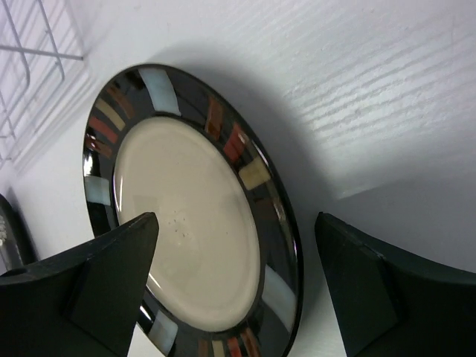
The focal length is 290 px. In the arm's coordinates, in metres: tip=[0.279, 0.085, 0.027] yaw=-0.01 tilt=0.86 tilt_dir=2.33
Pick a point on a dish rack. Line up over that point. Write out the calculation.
Dish rack: pixel (40, 44)
Where the gripper would land: (262, 204)
Gap right in the image ≈ -0.300 m
Gap up in the image ≈ 0.115 m
Image right, in the arm's axes = (cos(yaw), sin(yaw)) = (cos(-0.01), sin(-0.01)) = (1.000, -0.010)
Image up, in the arm's axes = (-sin(yaw), cos(yaw)) = (0.010, 1.000)
Move = gap right × image right + gap up × image up = -0.300 × (1.000, -0.010) + 0.115 × (0.010, 1.000) = (-0.299, 0.118) m
Target = tip + move = (0.279, 0.085) + (-0.299, 0.118) = (-0.020, 0.203) m
Length of the move = √((-0.299)² + 0.118²) = 0.321 m
Lined up already (within 0.02 m)? 0.321 ≥ 0.02, so no
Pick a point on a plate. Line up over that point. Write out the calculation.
Plate: pixel (171, 152)
Where the gripper would land: (262, 204)
Gap right in the image ≈ -0.076 m
Gap up in the image ≈ 0.021 m
Image right, in the arm's axes = (cos(yaw), sin(yaw)) = (cos(-0.01), sin(-0.01)) = (1.000, -0.010)
Image up, in the arm's axes = (-sin(yaw), cos(yaw)) = (0.010, 1.000)
Move = gap right × image right + gap up × image up = -0.076 × (1.000, -0.010) + 0.021 × (0.010, 1.000) = (-0.076, 0.022) m
Target = tip + move = (0.279, 0.085) + (-0.076, 0.022) = (0.203, 0.107) m
Length of the move = √((-0.076)² + 0.022²) = 0.079 m
Lined up already (within 0.02 m)? 0.079 ≥ 0.02, so no
